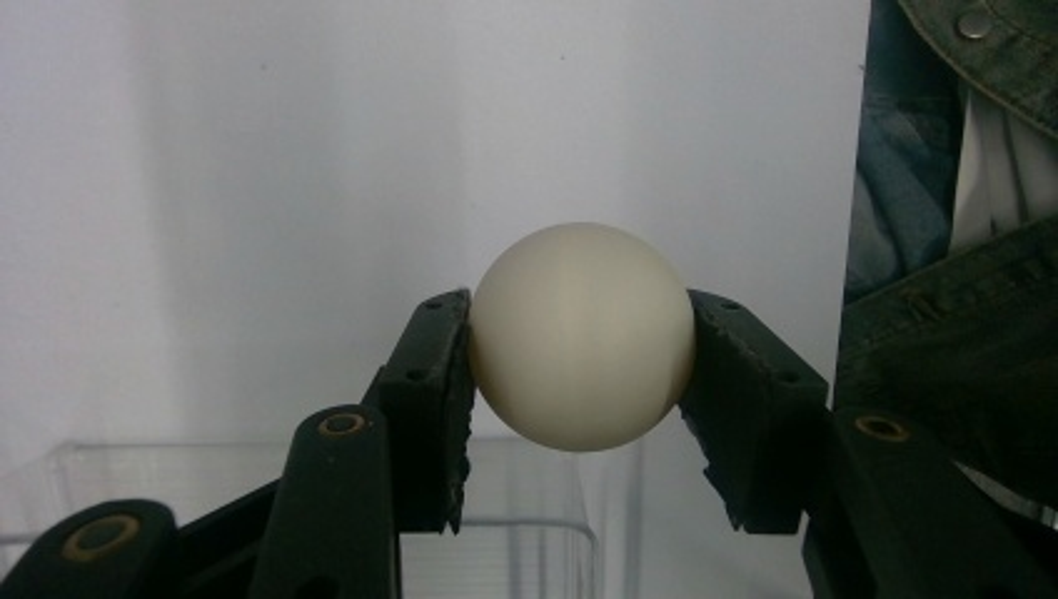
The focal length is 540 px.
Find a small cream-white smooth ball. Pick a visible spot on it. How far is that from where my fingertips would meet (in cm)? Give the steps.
Where the fingertips would meet: pixel (575, 335), depth ≈ 11.4 cm
Small cream-white smooth ball: pixel (582, 318), depth ≈ 7.6 cm
Ahead = object depth − fingertip depth = 7.6 − 11.4 = -3.8 cm
Right of the fingertips ≈ -0.2 cm
Down from the fingertips ≈ -0.5 cm
Straight-line distance = √(ahead² + right² + down²) = √((-3.8)² + (-0.2)² + (-0.5)²) = 3.8 cm
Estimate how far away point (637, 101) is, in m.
0.24
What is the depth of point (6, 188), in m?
0.24
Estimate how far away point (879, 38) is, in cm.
31.7
